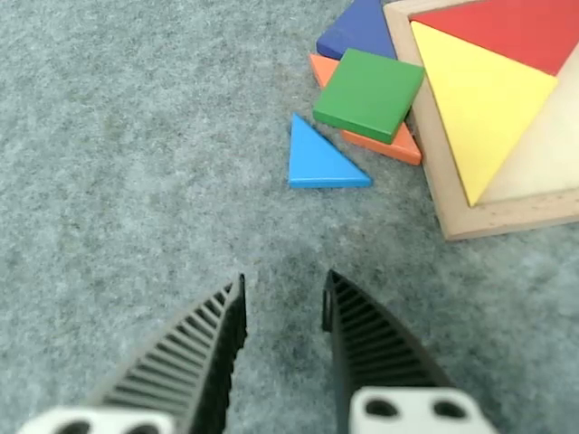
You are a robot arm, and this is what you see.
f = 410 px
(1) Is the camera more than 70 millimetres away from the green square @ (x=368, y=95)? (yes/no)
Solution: yes
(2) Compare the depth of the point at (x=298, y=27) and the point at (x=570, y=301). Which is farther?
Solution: the point at (x=298, y=27)
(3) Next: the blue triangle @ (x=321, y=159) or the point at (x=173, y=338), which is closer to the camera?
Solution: the point at (x=173, y=338)
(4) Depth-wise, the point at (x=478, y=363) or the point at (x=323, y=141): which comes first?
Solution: the point at (x=478, y=363)
